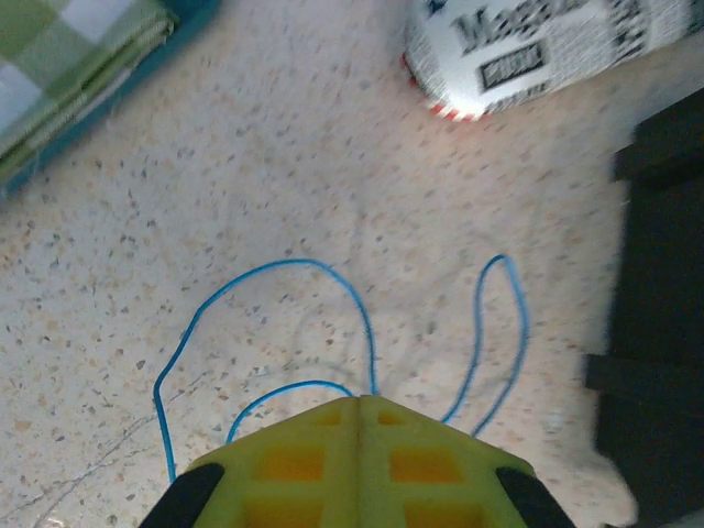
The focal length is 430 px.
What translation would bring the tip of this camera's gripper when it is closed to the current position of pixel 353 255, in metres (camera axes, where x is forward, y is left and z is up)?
(0.078, 0.001, 0.037)

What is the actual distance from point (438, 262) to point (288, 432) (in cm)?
11.6

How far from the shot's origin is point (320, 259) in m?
0.17

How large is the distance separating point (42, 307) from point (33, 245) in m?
0.02

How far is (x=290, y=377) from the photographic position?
0.16 meters

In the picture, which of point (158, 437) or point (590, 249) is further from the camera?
point (590, 249)

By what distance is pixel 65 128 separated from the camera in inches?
5.82

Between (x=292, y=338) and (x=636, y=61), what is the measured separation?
205 millimetres

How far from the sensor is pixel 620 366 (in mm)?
158

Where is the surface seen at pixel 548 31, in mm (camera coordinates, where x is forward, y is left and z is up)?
(155, -72, 85)

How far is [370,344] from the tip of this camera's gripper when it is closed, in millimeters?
75

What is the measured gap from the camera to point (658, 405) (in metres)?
0.14

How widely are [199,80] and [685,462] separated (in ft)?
0.71

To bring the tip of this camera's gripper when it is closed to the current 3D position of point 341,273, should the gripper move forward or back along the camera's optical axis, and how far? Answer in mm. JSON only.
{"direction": "forward", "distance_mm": 77}

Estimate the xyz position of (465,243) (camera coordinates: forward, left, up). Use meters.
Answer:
(0.179, -0.047, 0.008)

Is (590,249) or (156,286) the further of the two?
(590,249)

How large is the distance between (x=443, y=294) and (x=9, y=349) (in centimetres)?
16.2

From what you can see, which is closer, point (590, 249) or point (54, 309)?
point (54, 309)

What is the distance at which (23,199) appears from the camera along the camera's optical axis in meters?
0.16

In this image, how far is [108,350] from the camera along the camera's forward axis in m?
0.15

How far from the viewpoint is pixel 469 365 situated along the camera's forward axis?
172 mm

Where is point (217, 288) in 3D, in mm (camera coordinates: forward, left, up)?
(163, 51, -10)

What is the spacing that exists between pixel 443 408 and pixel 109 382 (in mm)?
126

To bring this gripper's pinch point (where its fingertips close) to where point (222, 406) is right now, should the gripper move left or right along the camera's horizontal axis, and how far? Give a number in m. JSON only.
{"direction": "left", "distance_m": 0.049}

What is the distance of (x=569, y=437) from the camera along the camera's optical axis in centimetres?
17.4
